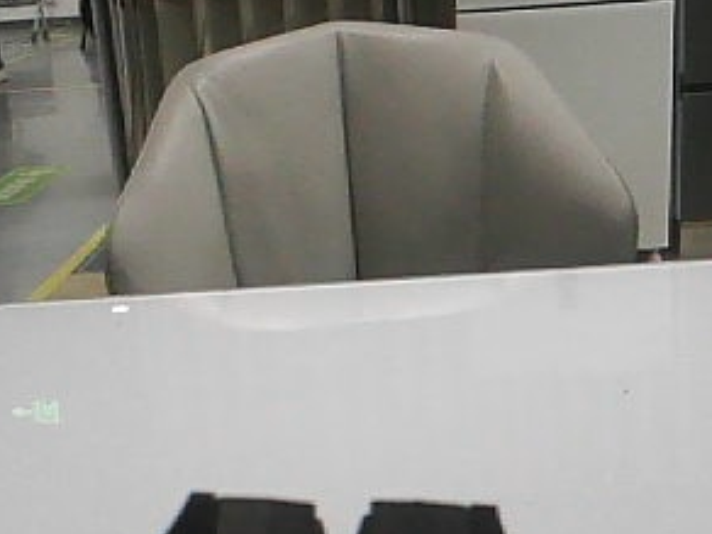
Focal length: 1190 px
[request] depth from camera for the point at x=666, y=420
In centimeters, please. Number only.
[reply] 63.8
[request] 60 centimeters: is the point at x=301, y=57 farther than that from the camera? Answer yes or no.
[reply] Yes
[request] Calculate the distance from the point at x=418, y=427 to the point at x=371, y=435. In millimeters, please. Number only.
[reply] 26
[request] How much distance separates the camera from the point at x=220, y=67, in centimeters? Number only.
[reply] 119.5
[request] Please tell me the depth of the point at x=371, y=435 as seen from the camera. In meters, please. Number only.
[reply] 0.646
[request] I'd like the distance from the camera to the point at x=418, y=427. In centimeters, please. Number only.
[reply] 65.2
